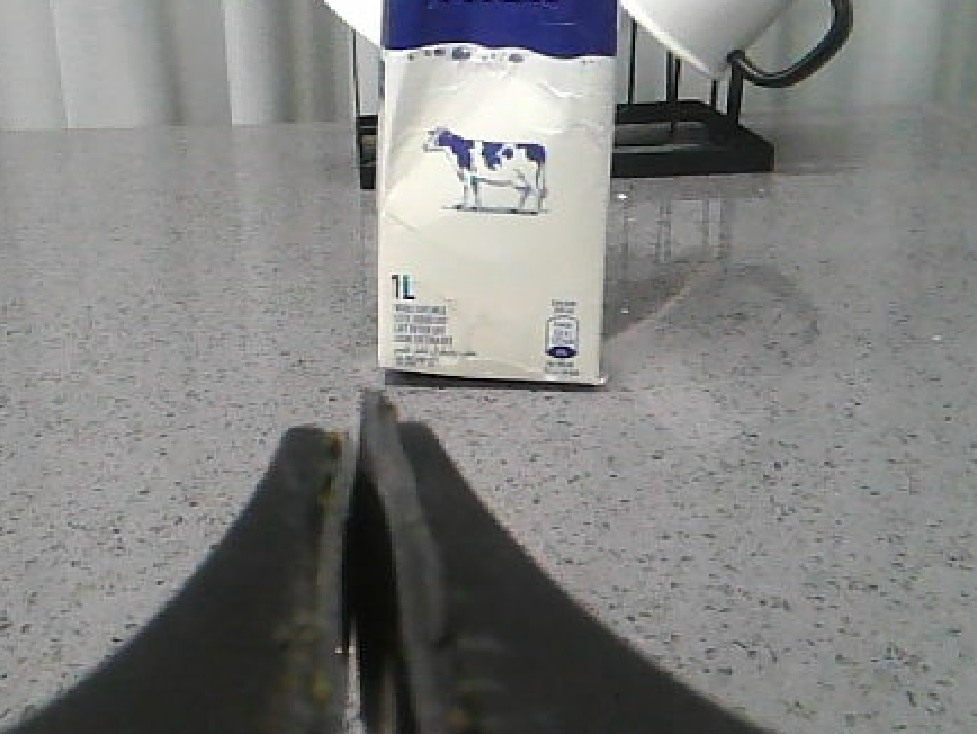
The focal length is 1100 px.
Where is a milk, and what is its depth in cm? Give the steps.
Pixel: (500, 75)
Edges: (383, 63), (612, 72)
Size in the image = √((612 - 383)² + (72 - 63)²) = 229 px
Physical size ≈ 6.9 cm
Depth = focal length · physical size / size in the image = 1100 · 6.9 / 229 = 33.1 cm
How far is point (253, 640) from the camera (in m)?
0.075
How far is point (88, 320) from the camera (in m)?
0.448
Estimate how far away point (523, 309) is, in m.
0.357
